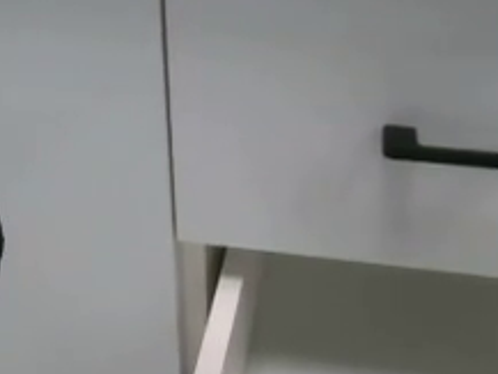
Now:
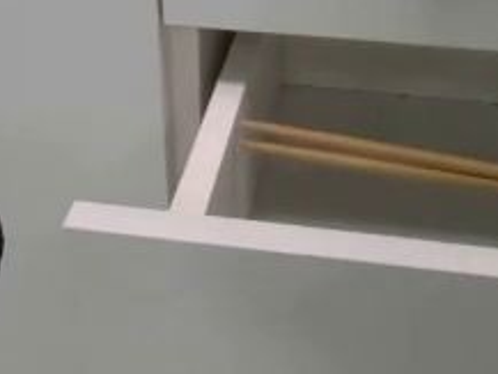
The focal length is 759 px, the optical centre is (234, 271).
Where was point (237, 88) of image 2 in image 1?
[236, 283]
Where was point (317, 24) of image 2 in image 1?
[299, 252]
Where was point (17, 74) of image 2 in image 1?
[57, 270]
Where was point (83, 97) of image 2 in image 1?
[110, 289]
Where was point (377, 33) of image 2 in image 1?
[346, 260]
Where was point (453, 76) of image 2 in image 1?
hidden
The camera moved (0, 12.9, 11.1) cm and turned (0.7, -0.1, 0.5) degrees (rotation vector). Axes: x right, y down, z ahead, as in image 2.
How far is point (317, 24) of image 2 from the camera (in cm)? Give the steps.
Match in image 1: (299, 252)
Lens distortion: small
Corrected for the turn = (299, 252) rotated by (-0.7, 0.1, -0.5) degrees = (300, 261)
Parallax in y = 261 - 24 = 237 px
Pixels from centre = 261 - 271 = -10 px
Depth = (focal length * move down - pixels from centre * move ahead) / parallax = (759 * 12.9 - (-10) * 11.1) / 237 = (9791.1 - (-111)) / 237 = 9902.1 / 237 = 41.8 cm
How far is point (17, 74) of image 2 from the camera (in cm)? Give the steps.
Match in image 1: (57, 270)
Lens distortion: small
Corrected for the turn = (57, 270) rotated by (-0.7, 0.1, -0.5) degrees = (58, 281)
Parallax in y = 281 - 74 = 207 px
Pixels from centre = 281 - 271 = 10 px
Depth = (focal length * move down - pixels from centre * move ahead) / parallax = (759 * 12.9 - 10 * 11.1) / 207 = (9791.1 - 111) / 207 = 9680.1 / 207 = 46.8 cm
